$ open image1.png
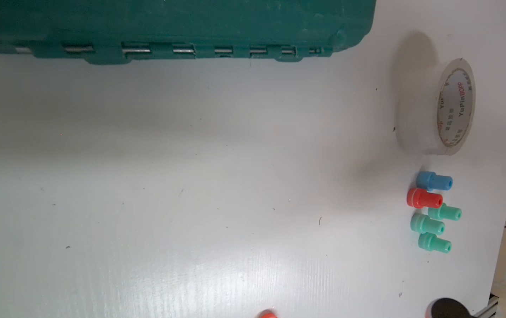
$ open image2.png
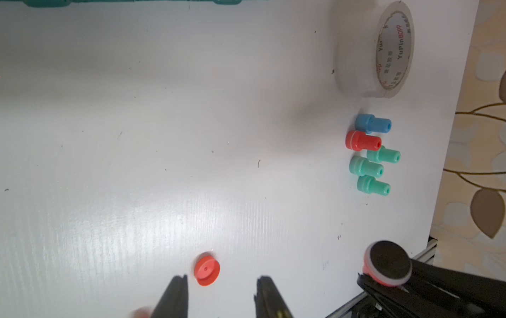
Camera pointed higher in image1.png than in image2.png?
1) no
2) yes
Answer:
2)
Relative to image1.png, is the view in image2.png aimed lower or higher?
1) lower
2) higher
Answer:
1)
